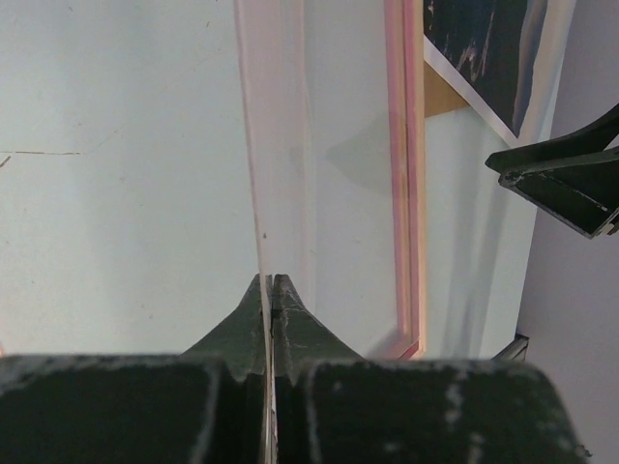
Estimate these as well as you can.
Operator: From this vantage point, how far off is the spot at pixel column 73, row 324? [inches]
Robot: 7.1 in.
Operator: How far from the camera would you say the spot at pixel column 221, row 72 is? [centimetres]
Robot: 21.6 cm.
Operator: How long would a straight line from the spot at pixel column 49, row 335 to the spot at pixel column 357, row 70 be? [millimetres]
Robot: 252 mm.
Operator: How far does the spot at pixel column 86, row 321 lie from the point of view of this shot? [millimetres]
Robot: 185 mm.
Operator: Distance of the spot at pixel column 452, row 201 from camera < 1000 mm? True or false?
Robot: True.
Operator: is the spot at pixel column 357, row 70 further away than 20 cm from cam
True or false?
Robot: True.
